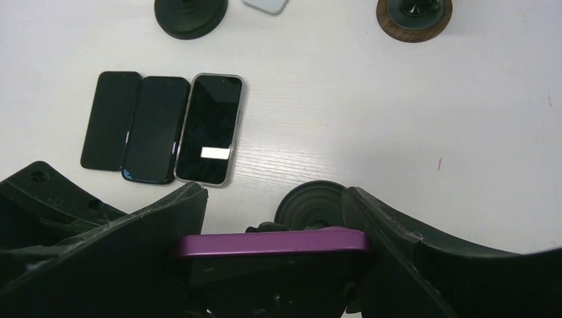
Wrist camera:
Prompt: Is it the case that the surface at (x=361, y=278) is closer to the camera than the surface at (x=263, y=166)?
A) No
B) Yes
Response: B)

Prompt: Is it the case that the surface at (x=507, y=273) is closer to the camera than the surface at (x=474, y=55)?
A) Yes
B) No
Response: A)

Prompt: Any idea how far the surface at (x=368, y=53) is from the phone stand at (x=308, y=201)?
A) 11.8 in
B) 8.3 in
Response: B)

